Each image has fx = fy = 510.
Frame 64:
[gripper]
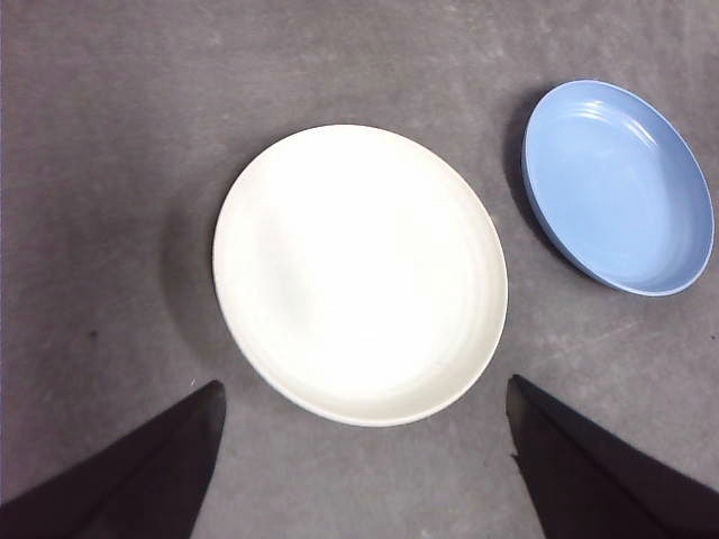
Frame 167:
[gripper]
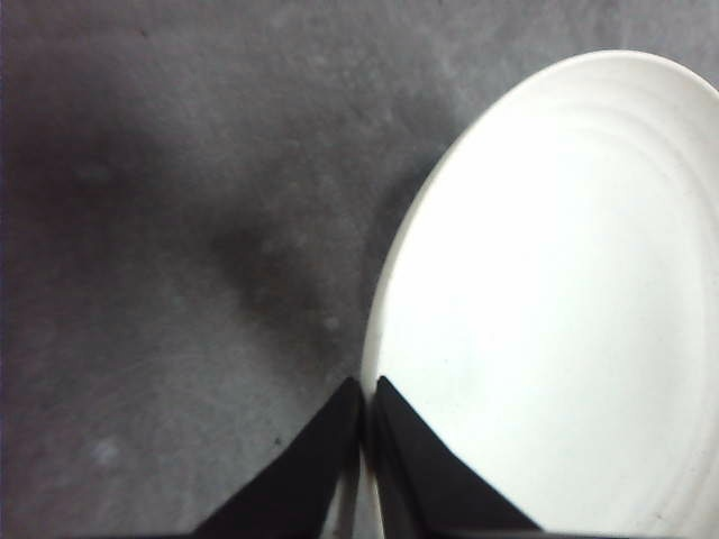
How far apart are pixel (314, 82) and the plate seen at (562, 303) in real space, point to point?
0.237 m.
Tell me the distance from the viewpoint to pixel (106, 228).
0.258 m.
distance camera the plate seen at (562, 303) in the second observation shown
0.164 m.
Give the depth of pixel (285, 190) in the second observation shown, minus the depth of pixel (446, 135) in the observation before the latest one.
-0.114 m.
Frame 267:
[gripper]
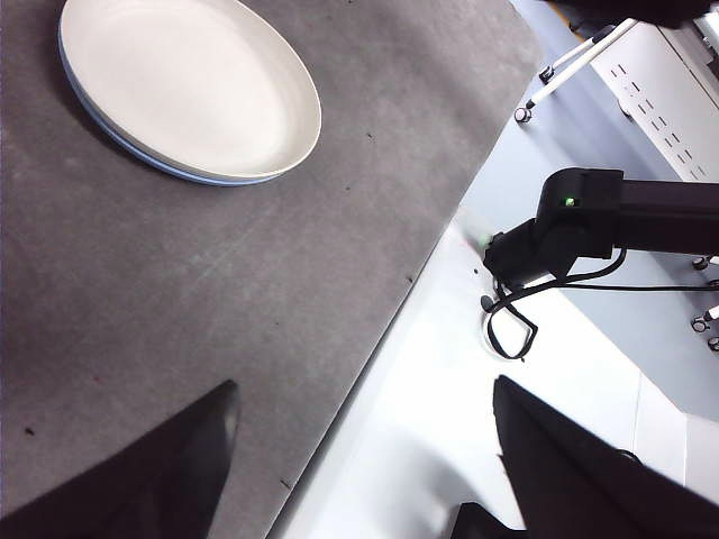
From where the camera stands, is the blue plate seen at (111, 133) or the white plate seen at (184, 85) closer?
The blue plate.
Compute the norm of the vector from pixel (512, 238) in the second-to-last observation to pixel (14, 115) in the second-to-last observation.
0.252 m.
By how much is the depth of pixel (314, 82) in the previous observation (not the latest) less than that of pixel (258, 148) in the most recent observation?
0.109 m.
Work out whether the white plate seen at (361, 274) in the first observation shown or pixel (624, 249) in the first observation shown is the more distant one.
Pixel (624, 249) in the first observation shown.
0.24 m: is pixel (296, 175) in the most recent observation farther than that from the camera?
Yes.
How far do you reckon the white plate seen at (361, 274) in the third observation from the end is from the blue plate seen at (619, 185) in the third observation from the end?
0.274 m.
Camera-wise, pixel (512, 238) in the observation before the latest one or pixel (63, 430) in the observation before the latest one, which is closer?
Pixel (512, 238) in the observation before the latest one.
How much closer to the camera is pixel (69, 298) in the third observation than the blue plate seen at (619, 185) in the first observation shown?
0.154 m.
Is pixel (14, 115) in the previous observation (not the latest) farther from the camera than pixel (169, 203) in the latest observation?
No.
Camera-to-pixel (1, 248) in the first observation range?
0.285 m.
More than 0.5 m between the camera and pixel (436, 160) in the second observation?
No.
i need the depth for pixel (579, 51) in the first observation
0.512 m.
